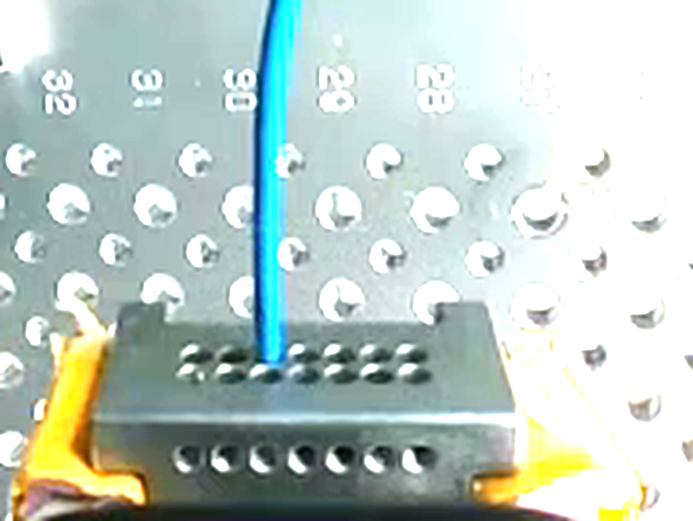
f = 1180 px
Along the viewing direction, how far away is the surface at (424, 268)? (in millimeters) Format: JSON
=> {"estimate_mm": 244}
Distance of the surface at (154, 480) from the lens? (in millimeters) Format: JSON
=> {"estimate_mm": 104}
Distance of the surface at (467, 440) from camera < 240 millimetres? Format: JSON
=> {"estimate": true}
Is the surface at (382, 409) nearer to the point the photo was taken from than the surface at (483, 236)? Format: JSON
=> {"estimate": true}
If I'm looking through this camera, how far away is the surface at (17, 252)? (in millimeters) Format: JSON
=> {"estimate_mm": 259}
